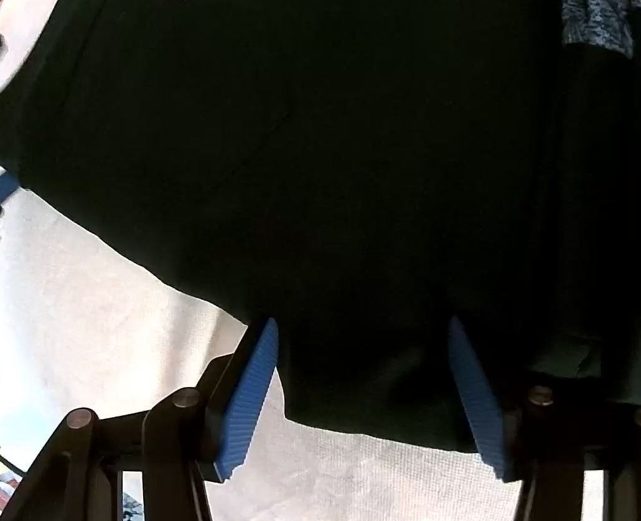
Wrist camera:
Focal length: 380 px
Query: What's the distance to the spot at pixel column 320, row 229 from the camera position? Give it in cm.
Result: Close to 13.4 cm.
Query: What's the depth of the spot at pixel column 233, row 304 in this frame? Give it in cm.
Result: It's roughly 14.5 cm from the lens.
Query: what is distance of the spot at pixel column 564, row 161 to the camera
Give it in cm.
Result: Estimated at 10.1 cm.
Query: I need to know which of the spot at pixel column 307, row 139 and the spot at pixel column 490, row 119 is farther from the camera.
Result: the spot at pixel column 307, row 139
